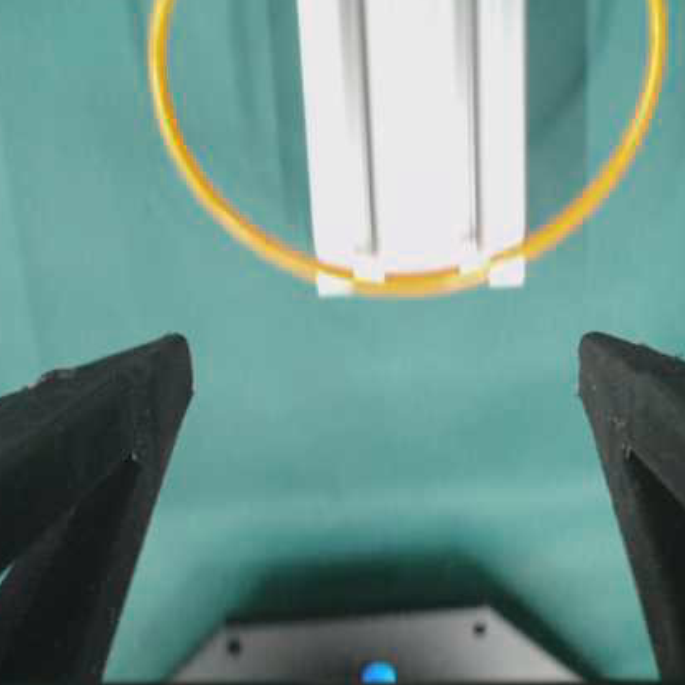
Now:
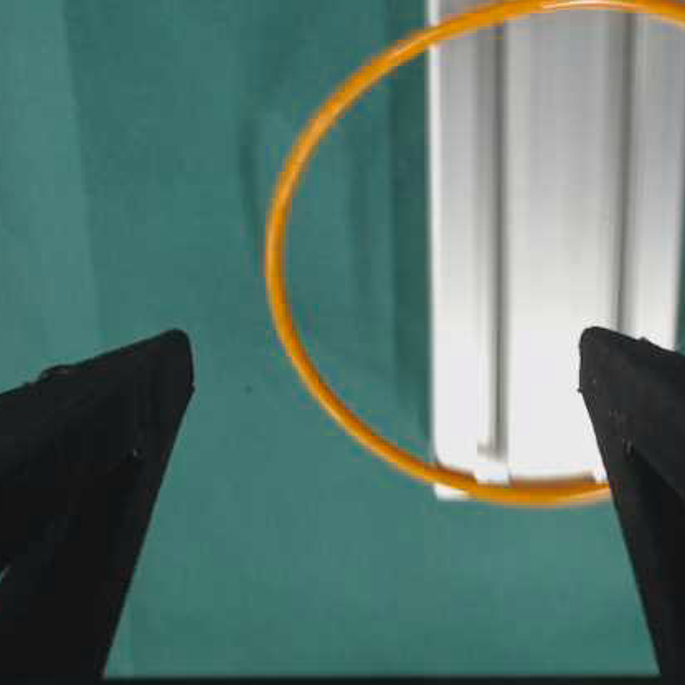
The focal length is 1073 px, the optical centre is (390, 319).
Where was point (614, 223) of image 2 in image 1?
[467, 23]
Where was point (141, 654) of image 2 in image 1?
hidden
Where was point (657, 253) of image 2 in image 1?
[507, 50]
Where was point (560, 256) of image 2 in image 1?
[419, 55]
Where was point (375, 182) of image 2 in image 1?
[252, 1]
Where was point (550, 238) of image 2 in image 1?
[409, 38]
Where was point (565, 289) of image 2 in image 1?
[426, 87]
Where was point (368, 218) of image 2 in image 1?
[248, 36]
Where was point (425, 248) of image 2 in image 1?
[302, 64]
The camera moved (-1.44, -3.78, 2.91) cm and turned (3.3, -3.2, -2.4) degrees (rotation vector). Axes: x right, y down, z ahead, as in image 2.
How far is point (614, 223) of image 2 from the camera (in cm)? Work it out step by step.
Match in image 1: (467, 23)
Lens distortion: small
Corrected for the turn = (467, 23) rotated by (-3.3, 3.2, 2.4) degrees = (537, 92)
Disparity in y = 92 - 223 = -131 px
Pixels from centre = 92 - 319 = -227 px
Depth = (focal length × move down - pixels from centre × move ahead) / disparity = (1073 × (-3.78) - (-227) × 2.91) / (-131) = (-4055.94 - (-660.57)) / (-131) = -3395.37 / (-131) = 25.9 cm
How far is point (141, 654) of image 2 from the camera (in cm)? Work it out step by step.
Match in image 1: hidden, so can't triangulate
Estimated depth ≈ 33.2 cm
